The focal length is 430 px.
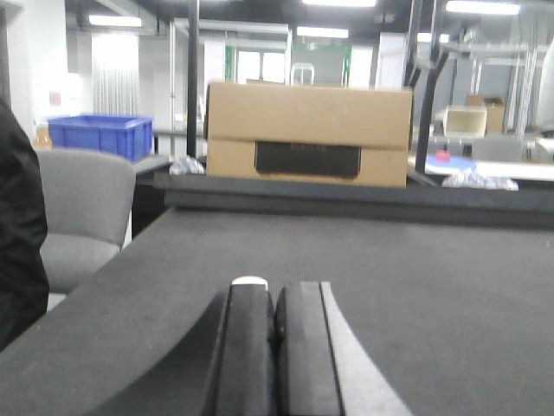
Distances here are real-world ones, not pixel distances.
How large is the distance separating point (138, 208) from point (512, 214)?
3.210 ft

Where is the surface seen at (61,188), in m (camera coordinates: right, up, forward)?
(-0.532, 0.001, 1.116)

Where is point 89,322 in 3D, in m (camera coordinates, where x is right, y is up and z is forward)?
(-0.195, -0.147, 0.474)

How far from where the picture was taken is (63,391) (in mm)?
364

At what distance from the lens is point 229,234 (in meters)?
0.799

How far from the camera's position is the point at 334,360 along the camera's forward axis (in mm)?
79

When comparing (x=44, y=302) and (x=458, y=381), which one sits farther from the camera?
(x=44, y=302)

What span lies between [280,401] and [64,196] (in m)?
1.169

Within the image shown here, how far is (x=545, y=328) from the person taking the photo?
1.671ft

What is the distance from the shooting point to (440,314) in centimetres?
53.4

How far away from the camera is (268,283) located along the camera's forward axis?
0.597 m

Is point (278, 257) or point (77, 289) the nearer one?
point (77, 289)

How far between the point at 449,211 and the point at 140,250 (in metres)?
0.646

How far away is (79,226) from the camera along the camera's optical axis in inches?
43.66

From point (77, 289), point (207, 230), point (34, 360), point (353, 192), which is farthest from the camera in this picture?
point (353, 192)

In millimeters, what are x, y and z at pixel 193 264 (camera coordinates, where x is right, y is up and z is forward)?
(-112, -115, 649)

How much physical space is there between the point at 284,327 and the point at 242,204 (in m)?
0.840

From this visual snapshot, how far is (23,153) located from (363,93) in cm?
65.4

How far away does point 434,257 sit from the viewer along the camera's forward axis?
725mm

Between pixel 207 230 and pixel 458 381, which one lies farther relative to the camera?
pixel 207 230

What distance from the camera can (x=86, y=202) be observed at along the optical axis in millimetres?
1109

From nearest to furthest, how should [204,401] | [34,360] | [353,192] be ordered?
[204,401], [34,360], [353,192]

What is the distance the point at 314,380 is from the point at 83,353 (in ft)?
1.348
